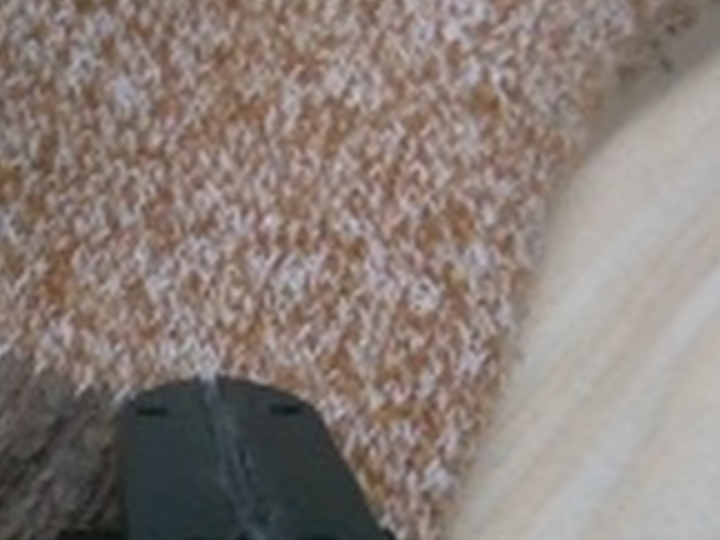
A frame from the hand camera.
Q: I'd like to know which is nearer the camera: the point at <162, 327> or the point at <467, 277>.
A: point at <162, 327>
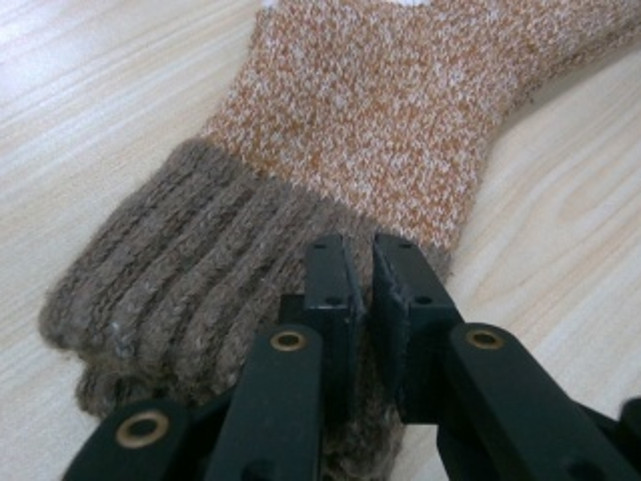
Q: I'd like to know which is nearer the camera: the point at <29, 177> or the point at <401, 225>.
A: point at <401, 225>
